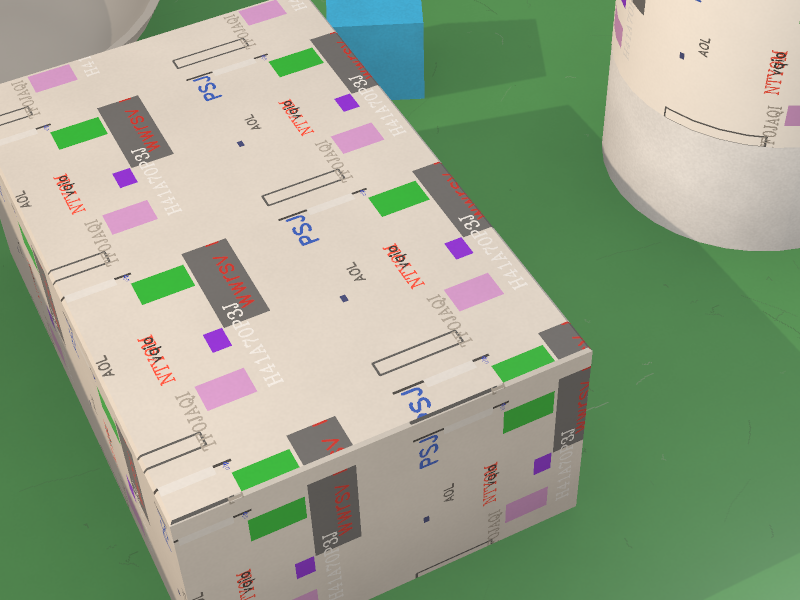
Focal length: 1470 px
Report the point-to-point distance between the cube seen at (x=384, y=41) and pixel (x=376, y=105). -> 85mm
Determine whether pixel (x=764, y=41) or the cube seen at (x=384, y=41) is closer to the camera. -> pixel (x=764, y=41)
How far away from the viewer does pixel (x=557, y=113) sit? -> 476mm
How far is pixel (x=787, y=234) to pixel (x=557, y=113)? -> 89mm
Does pixel (x=153, y=573) lie beyond 200mm of the camera? Yes or no? -> yes
Pixel (x=13, y=75) is how far from the camera? -> 490mm
